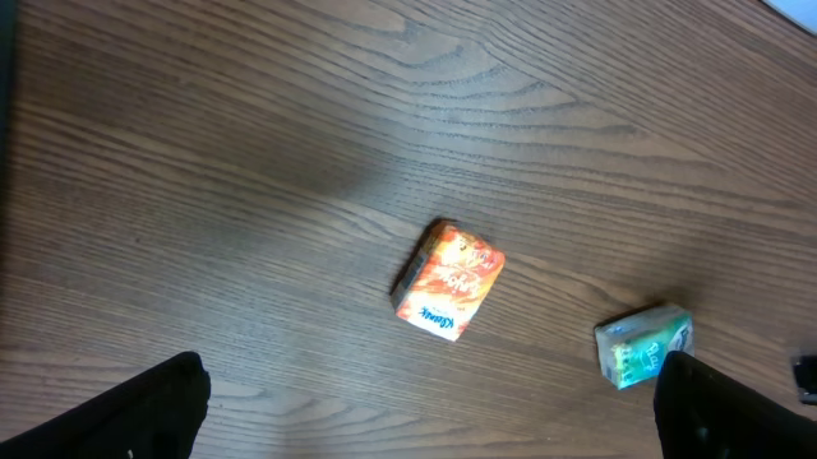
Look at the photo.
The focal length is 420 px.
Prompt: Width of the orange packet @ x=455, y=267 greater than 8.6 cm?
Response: No

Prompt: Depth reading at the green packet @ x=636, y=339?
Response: 33.3 cm

